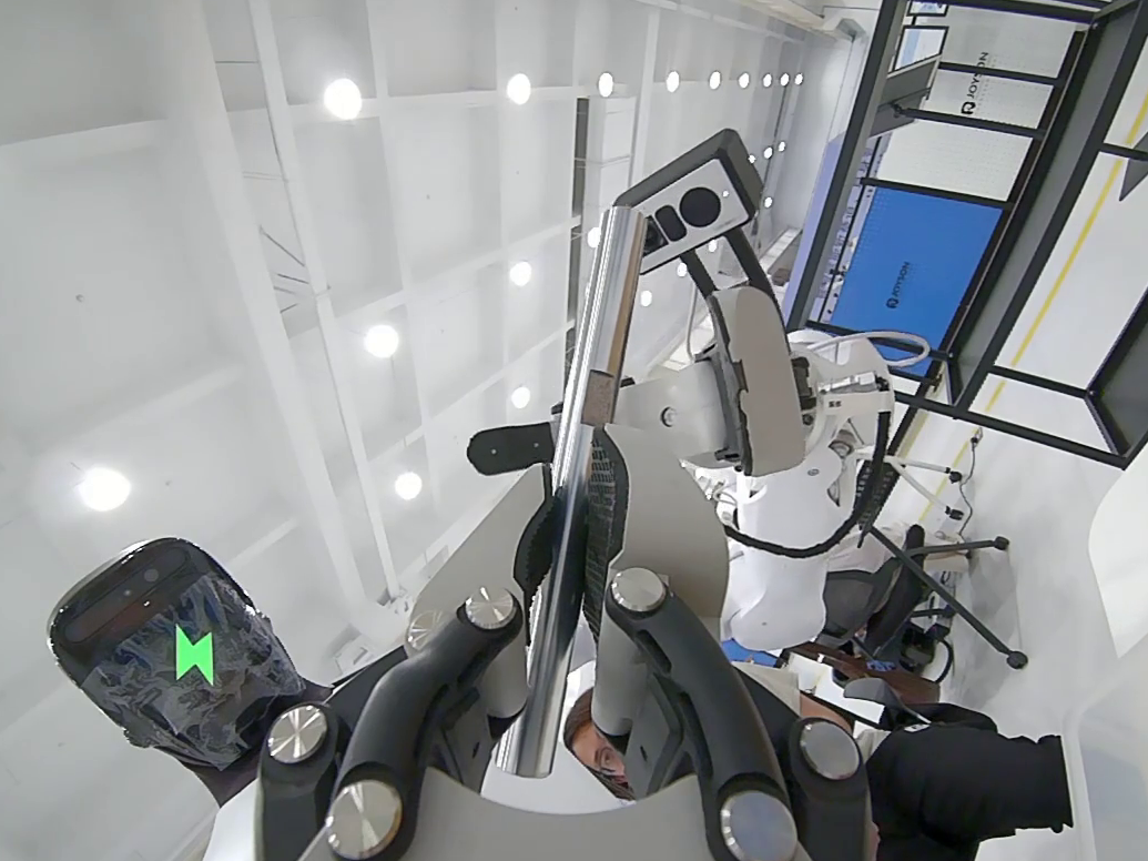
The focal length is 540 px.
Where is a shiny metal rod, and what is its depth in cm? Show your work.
Location: (595, 372)
Opposite edges: (521, 774), (627, 208)
Span in pixels = sqrt((627 - 521)**2 + (774 - 208)**2) = 576 px
Actual span ~ 13.3 cm
Depth = focal length * actual span / span in pixels = 540 * 13.3 / 576 = 12.5 cm
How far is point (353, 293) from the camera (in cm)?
346.5
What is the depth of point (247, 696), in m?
0.49
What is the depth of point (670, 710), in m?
0.08
